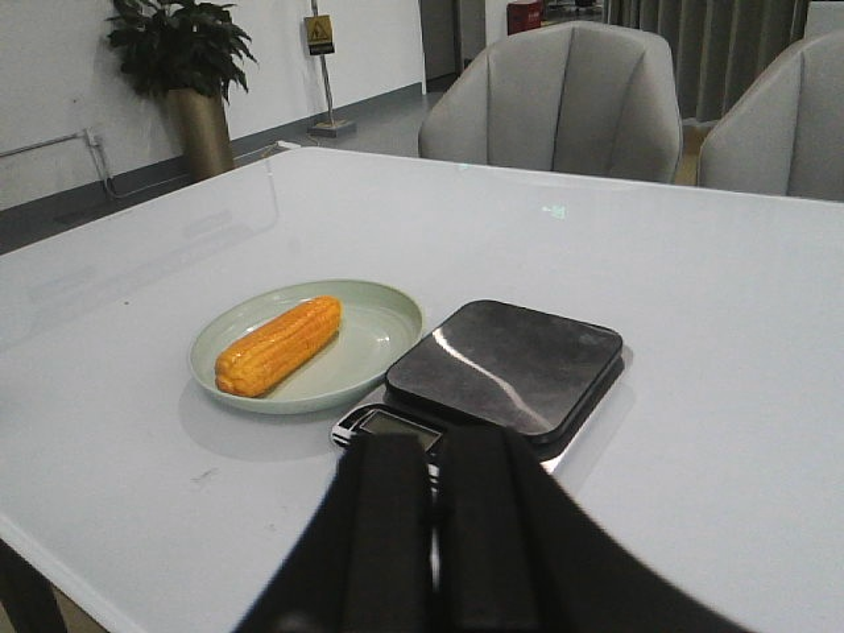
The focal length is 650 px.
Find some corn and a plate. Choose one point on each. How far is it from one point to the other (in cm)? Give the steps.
Corn: pixel (271, 352), depth ≈ 50.7 cm
Plate: pixel (383, 319), depth ≈ 59.5 cm
Offset in the image plane ≈ 8.6 cm
Depth offset = 59.5 - 50.7 = 8.8 cm
Distance = √(offset in the image plane² + depth offset²) = √(8.6² + 8.8²) = 12.3 cm
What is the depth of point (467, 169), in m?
1.015
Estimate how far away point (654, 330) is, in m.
0.555
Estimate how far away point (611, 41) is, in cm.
115.6
